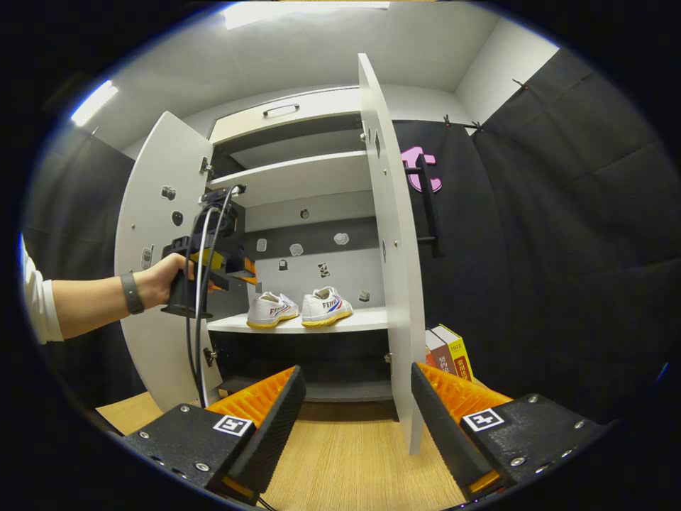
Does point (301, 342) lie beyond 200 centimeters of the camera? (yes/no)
no

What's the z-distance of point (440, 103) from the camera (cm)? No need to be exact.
around 145 centimeters

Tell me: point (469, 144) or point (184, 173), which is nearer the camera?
point (184, 173)

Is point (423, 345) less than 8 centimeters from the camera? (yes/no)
no

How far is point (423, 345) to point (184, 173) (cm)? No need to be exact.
around 66 centimeters

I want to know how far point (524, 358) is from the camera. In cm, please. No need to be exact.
around 67 centimeters

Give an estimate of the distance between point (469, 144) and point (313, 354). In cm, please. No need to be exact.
around 137 centimeters

